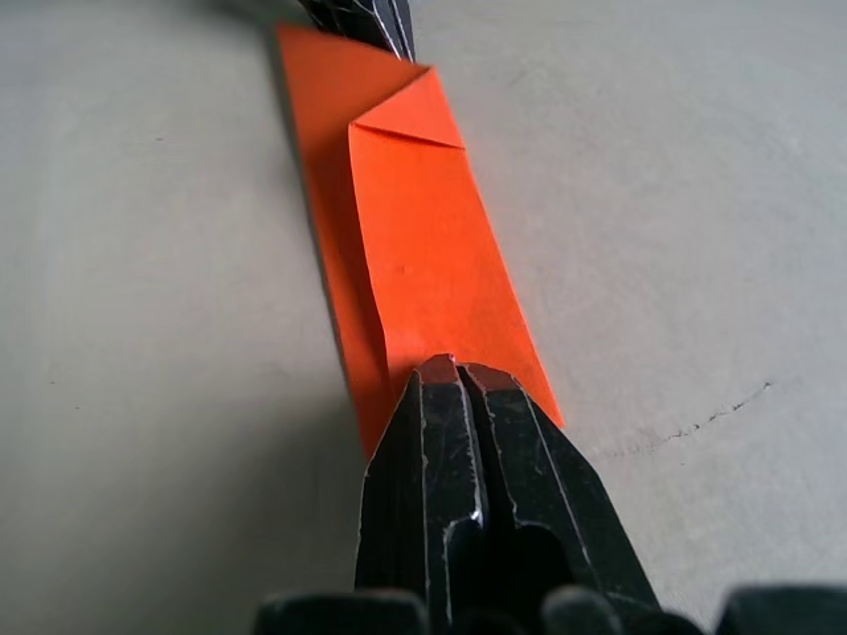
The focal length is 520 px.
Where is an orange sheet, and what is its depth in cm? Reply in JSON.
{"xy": [418, 283], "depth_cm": 11.3}
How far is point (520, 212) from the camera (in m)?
0.136
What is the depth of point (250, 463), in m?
0.100
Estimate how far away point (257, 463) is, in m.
0.100
